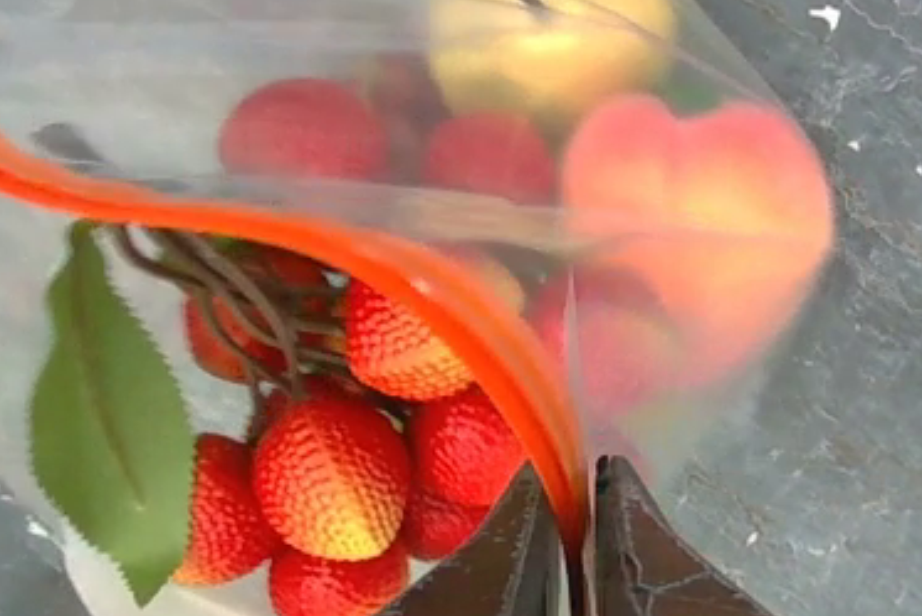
1. Suppose a depth sensor's output is colored so far things are bright and near things are dark. Which of the green leaf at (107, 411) or the yellow fruit at (557, 23) shows up brighter?
the yellow fruit
2. If the green leaf slid steadily leftward across the picture while the yellow fruit at (557, 23) stayed put, would their side-to-side gap shrink at first?
no
3. Reading this image like a line of Arabic text, which would you reach first, the green leaf or the yellow fruit at (557, 23)?
the yellow fruit
4. Judging sizes from this photo as if everything were the same distance away, would you underestimate or overestimate the size of the yellow fruit at (557, 23) relative to the green leaf?
underestimate
5. Which of the green leaf or the yellow fruit at (557, 23) leaves more empty space between itself and the bottom of the image?
the yellow fruit
